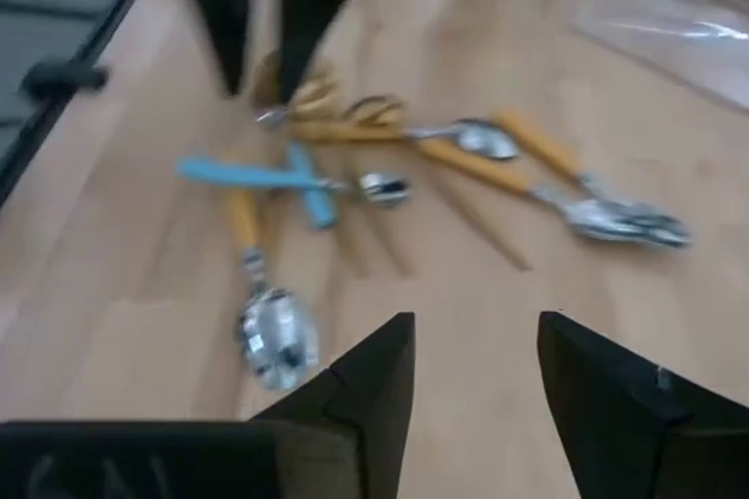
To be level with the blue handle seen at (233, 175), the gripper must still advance 0.20 m.
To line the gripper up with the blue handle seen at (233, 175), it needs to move 0.15 m left.
